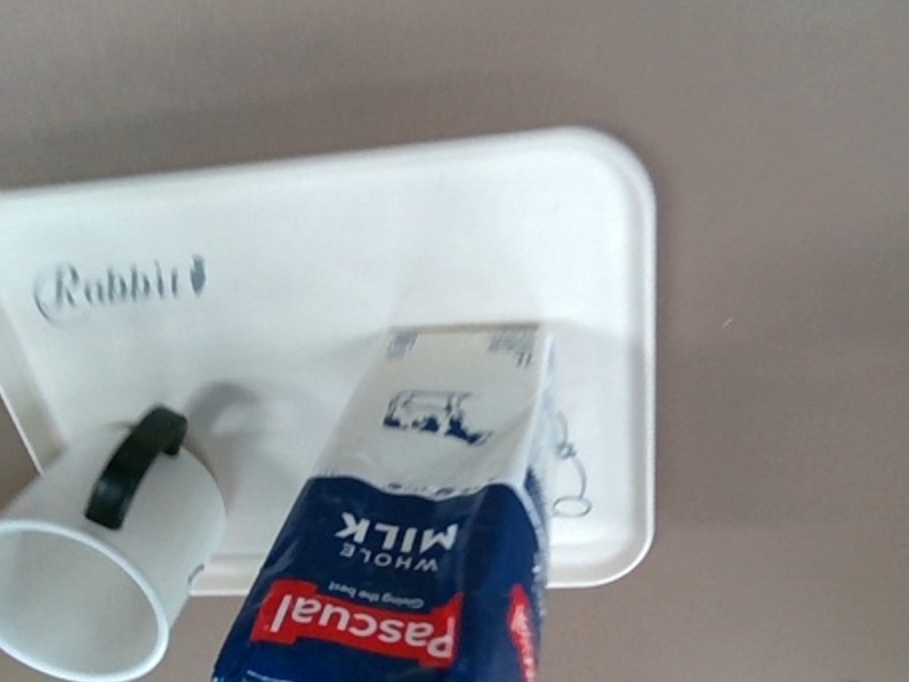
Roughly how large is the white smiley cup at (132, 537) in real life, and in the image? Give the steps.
True size: about 11.8 cm
Opposite edges: (4, 649), (206, 473)
Size in pixels = sqrt((206 - 4)^2 + (649 - 473)^2) = 268 px
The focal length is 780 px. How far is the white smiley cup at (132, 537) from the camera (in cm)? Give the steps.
Distance = focal length * true size / size in pixels = 780 * 11.8 / 268 = 34.3 cm
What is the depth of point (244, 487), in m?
0.40
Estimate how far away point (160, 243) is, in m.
0.33
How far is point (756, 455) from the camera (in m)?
0.36
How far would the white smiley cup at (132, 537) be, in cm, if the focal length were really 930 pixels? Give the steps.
Distance = focal length * true size / size in pixels = 930 * 11.8 / 268 = 40.9 cm
